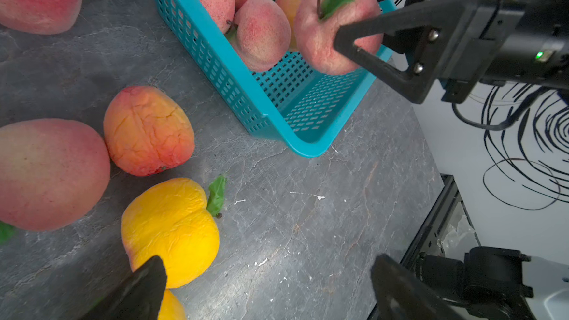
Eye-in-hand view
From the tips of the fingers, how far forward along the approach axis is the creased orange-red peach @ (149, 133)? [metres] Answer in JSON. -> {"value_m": 0.092}
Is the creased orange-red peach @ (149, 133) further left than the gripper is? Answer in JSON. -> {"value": true}
